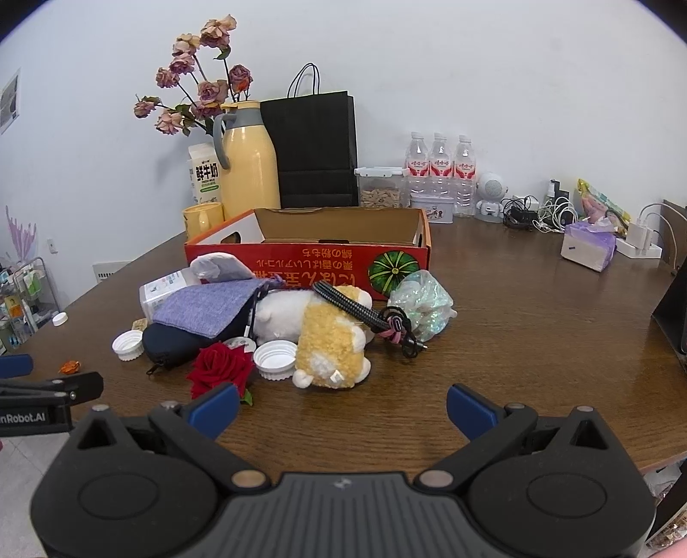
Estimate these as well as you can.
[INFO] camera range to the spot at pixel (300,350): 9.9 inches
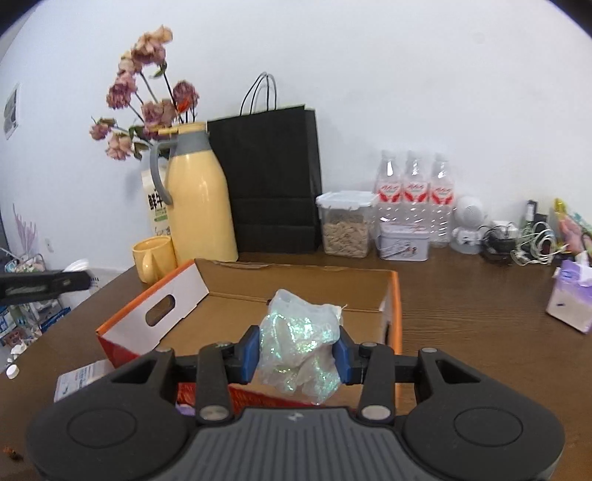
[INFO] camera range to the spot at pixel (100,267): 42.2 inches
